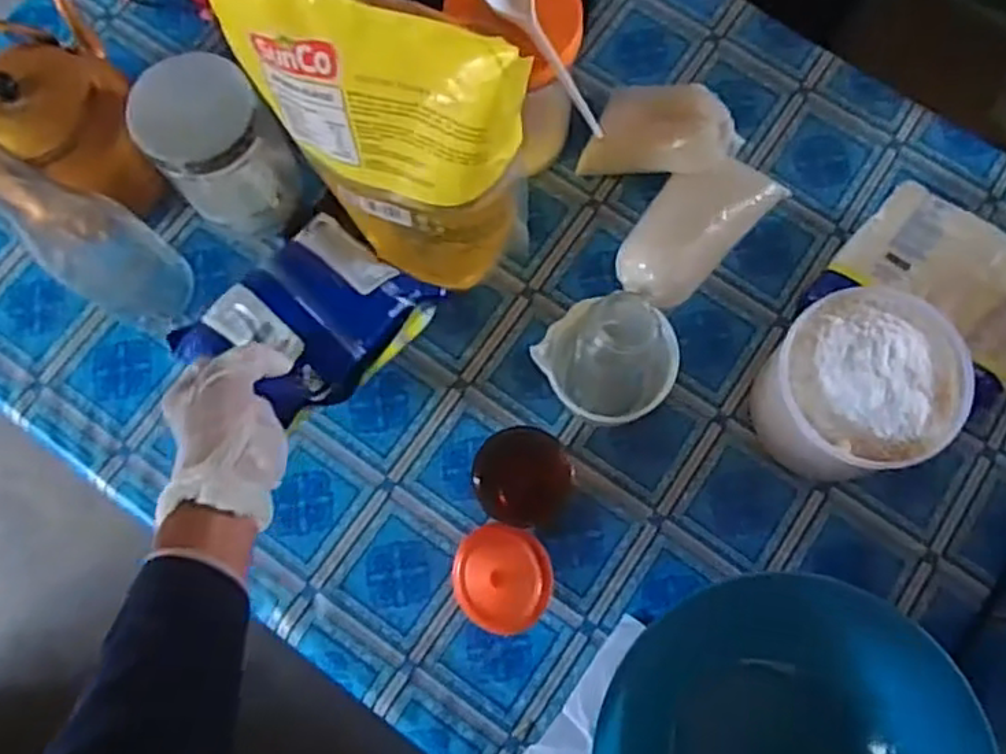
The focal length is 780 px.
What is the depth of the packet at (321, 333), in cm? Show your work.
Endpoints: (182, 366), (347, 229)
True size ≈ 15.7 cm
Size in pixels = √((347 - 182)² + (366 - 229)²) = 214 px
Depth = focal length · true size / size in pixels = 780 · 15.7 / 214 = 57.2 cm
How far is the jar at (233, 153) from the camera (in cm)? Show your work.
Endpoints: (151, 65), (294, 229)
True size ≈ 16.8 cm
Size in pixels = √((294 - 151)² + (229 - 65)²) = 218 px
Depth = focal length · true size / size in pixels = 780 · 16.8 / 218 = 60.1 cm
